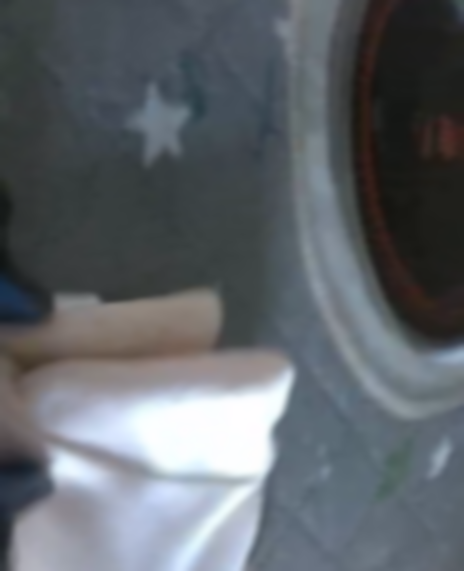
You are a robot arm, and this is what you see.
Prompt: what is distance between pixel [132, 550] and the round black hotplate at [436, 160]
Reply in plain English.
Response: My estimate is 9.7 inches.

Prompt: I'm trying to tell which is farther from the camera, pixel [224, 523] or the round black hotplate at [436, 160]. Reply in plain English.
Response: The round black hotplate at [436, 160] is the more distant one.

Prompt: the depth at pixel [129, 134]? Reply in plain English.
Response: Estimated at 7.4 inches.

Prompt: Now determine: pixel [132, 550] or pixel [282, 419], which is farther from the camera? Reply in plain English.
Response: pixel [282, 419]

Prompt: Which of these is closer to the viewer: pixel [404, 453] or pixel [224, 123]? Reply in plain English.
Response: It looks like pixel [224, 123] is nearer.

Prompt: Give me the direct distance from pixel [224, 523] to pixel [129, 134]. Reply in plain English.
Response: That's roughly 5.2 inches.

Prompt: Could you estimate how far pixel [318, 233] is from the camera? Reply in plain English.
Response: Maybe 9.9 inches.

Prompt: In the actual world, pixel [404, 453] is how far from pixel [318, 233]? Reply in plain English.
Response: About 5.8 inches, straight-line.

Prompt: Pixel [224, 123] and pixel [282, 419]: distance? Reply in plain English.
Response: It's about 4.8 inches.

